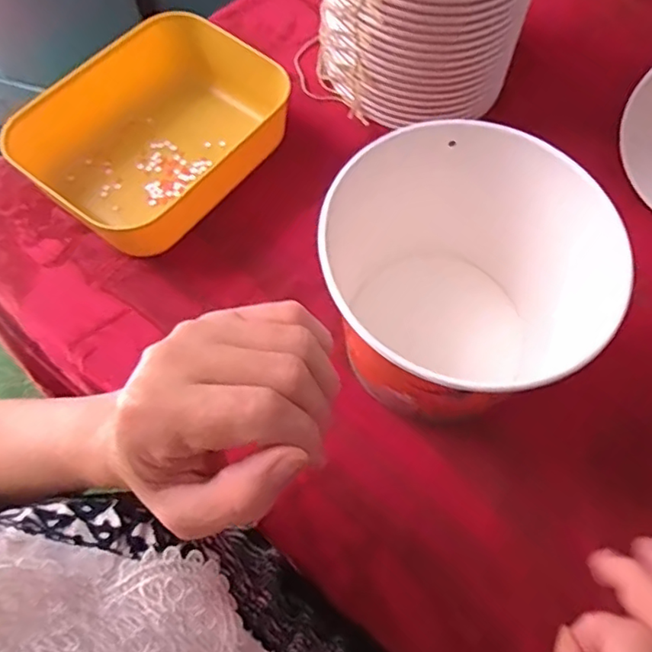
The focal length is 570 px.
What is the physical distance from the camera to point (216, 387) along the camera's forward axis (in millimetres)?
217

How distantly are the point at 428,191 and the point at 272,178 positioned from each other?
0.517 ft

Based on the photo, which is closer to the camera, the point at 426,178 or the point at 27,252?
the point at 426,178

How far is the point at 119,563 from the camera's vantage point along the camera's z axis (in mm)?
262

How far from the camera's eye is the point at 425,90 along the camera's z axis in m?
0.466

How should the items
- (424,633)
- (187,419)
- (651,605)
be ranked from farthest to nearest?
1. (424,633)
2. (651,605)
3. (187,419)

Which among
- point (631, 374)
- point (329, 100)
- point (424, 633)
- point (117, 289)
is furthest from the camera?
point (329, 100)

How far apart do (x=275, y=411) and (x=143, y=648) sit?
109 mm

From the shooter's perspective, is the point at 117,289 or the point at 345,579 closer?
the point at 345,579

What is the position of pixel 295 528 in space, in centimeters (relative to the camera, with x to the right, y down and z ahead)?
(-1.7, 12.5, 36.1)

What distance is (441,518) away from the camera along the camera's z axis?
36.2 centimetres

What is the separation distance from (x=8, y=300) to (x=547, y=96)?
0.469 meters

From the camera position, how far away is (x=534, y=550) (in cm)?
34.5

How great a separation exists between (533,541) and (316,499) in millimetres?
137

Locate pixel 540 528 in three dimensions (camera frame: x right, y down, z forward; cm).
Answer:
(13.5, 12.6, 35.2)

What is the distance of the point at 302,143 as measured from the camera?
48.4cm

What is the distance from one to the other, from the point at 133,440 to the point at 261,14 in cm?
48.6

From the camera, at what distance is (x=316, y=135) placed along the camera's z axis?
0.488 metres

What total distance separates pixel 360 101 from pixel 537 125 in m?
0.155

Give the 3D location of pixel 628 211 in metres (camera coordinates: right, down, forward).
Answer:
(0.249, -0.094, 0.445)

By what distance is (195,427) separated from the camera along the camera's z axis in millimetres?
210

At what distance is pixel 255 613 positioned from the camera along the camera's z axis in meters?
0.297

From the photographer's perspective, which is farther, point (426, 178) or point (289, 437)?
point (426, 178)
